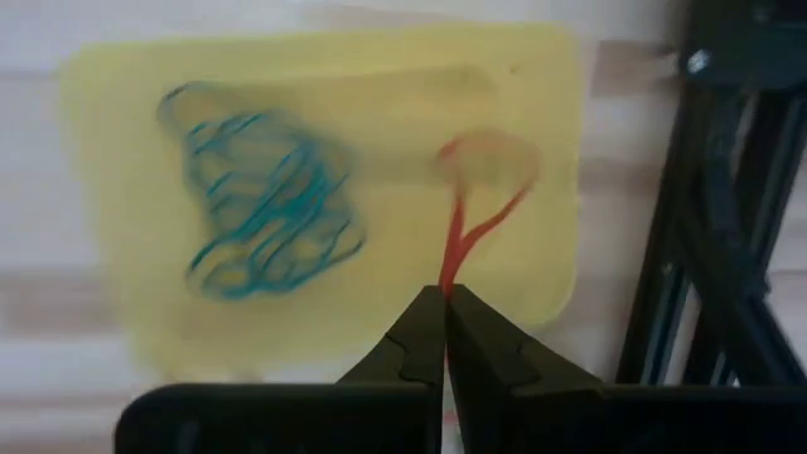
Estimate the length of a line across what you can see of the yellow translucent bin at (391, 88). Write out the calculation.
Real span: about 17.9 cm
Edge pixels: (318, 34), (338, 355)
Apparent span = sqrt((338 - 318)^2 + (355 - 34)^2) = 322 px
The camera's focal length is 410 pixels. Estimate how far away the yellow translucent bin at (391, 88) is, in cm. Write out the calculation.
Depth = focal length * real span / apparent span = 410 * 17.9 / 322 = 22.8 cm
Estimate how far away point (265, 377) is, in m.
0.244
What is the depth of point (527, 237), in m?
0.248
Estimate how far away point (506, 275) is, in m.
0.252
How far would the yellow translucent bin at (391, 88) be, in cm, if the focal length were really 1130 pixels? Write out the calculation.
Depth = focal length * real span / apparent span = 1130 * 17.9 / 322 = 62.8 cm
